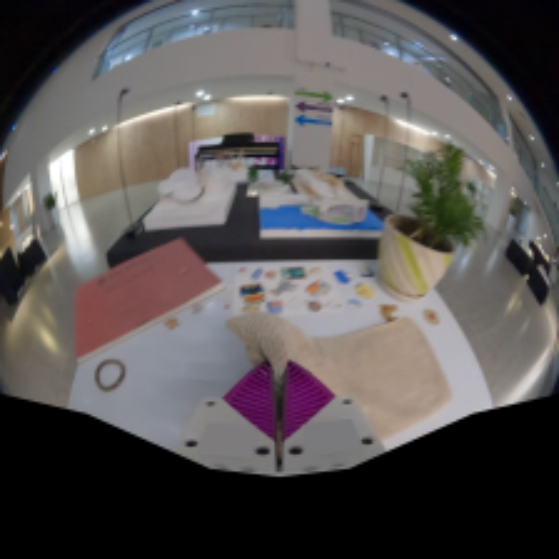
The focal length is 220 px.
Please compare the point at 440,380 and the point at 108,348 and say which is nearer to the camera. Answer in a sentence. Of the point at 440,380 and the point at 108,348, nearest the camera position is the point at 440,380.
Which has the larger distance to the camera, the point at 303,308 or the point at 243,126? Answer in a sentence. Of the point at 303,308 and the point at 243,126, the camera is farther from the point at 243,126.
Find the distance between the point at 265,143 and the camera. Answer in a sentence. From the viewpoint of this photo, the point at 265,143 is 3.05 m away.
